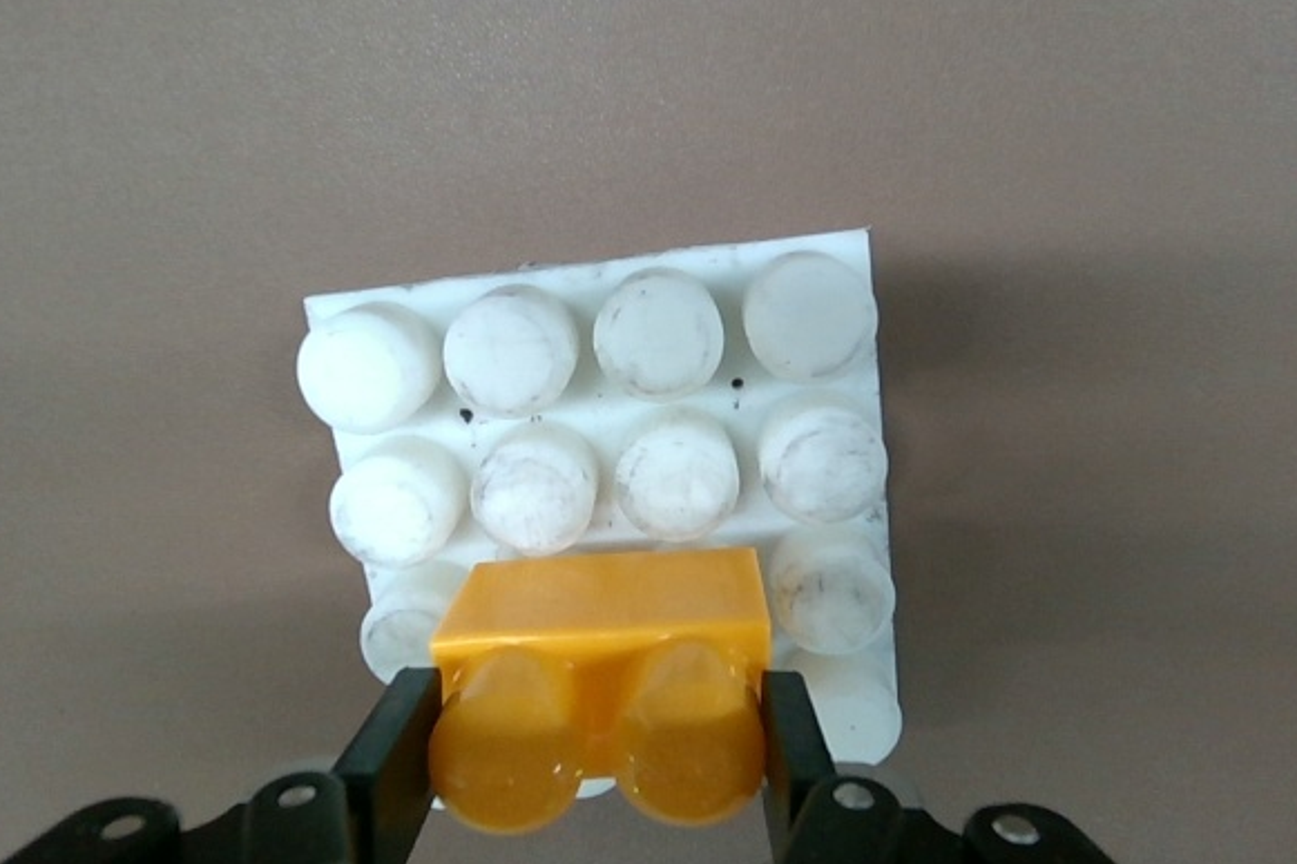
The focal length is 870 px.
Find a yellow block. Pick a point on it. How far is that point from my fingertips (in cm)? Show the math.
Where the fingertips would meet: pixel (600, 714), depth: about 16.4 cm
Yellow block: pixel (615, 666), depth: about 15.7 cm
Forward = object depth - fingertip depth = 15.7 - 16.4 = -0.7 cm
Right of the fingertips: about 0.3 cm
Down from the fingertips: about -1.2 cm
Distance = sqrt(forward^2 + right^2 + down^2) = sqrt((-0.7)^2 + 0.3^2 + (-1.2)^2) = 1.4 cm
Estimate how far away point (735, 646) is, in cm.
15.8
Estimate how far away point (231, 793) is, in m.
0.237
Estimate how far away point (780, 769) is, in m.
0.129
